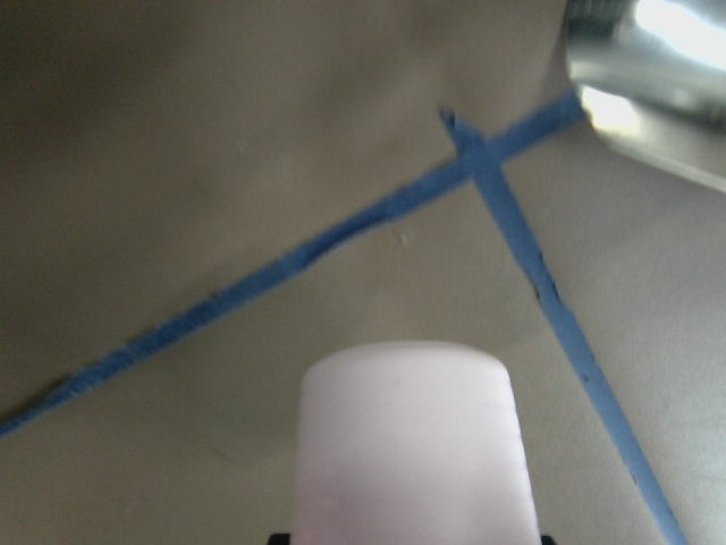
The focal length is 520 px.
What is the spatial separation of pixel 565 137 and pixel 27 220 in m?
0.19

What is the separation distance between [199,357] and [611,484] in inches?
8.37

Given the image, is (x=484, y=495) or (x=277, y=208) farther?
(x=277, y=208)

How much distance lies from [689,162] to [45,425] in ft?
0.93

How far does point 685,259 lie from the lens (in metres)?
0.20

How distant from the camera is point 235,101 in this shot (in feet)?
0.54

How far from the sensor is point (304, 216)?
18.6 centimetres

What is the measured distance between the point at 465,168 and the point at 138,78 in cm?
10.7

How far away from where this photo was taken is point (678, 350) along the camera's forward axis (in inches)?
8.61

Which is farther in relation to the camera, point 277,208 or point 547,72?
point 277,208

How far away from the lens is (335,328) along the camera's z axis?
213mm

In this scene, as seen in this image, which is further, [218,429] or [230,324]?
[218,429]

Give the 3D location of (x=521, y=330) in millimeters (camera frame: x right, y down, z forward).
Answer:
(64, 25, 214)

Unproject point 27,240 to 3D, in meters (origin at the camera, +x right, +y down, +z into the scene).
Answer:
(-0.123, -0.011, 0.191)

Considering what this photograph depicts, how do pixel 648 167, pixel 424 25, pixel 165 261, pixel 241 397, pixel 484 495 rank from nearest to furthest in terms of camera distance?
pixel 484 495 → pixel 424 25 → pixel 648 167 → pixel 165 261 → pixel 241 397

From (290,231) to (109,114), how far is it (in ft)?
0.23

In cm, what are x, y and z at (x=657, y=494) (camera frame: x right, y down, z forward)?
(15.1, 11.5, 27.0)

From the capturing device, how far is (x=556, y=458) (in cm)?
25.5

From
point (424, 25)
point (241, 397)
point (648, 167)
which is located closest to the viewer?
point (424, 25)

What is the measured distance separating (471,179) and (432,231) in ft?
0.07

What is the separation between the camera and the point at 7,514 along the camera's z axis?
11.08 inches

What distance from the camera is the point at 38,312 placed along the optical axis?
209 mm

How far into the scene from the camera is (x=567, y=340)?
21.6 centimetres
